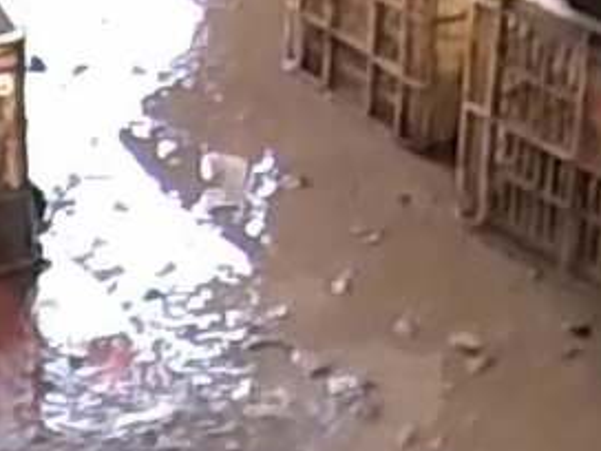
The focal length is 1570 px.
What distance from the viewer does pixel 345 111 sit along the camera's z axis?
82.46 inches

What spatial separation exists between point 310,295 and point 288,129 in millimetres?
413

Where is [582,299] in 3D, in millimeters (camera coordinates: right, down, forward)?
(294, 77, 1692)

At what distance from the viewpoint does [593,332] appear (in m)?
1.637

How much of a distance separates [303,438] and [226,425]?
0.241ft

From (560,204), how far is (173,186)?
0.482m

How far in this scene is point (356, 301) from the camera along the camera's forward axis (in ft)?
5.697

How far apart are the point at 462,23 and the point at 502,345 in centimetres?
43.5

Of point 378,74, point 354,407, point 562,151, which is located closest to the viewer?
point 354,407

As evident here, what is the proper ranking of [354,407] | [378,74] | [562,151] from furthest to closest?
1. [378,74]
2. [562,151]
3. [354,407]

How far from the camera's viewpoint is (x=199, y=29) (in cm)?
233.6

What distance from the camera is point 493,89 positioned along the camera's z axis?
1744 mm

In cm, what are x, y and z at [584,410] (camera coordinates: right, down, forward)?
(27.0, 17.7, 154.9)

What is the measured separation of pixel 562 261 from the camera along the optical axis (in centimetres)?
173.2

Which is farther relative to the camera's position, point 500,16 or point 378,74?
point 378,74

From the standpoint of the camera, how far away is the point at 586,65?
5.312ft

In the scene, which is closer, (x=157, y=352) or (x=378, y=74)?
(x=157, y=352)

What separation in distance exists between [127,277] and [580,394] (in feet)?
1.569

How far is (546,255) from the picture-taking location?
1756 millimetres

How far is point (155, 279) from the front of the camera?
1.649 meters

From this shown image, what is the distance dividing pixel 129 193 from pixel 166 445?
504 millimetres

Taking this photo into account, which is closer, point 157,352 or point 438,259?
point 157,352

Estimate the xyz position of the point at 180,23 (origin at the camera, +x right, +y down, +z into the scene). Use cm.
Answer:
(-18.0, -30.4, 234.7)
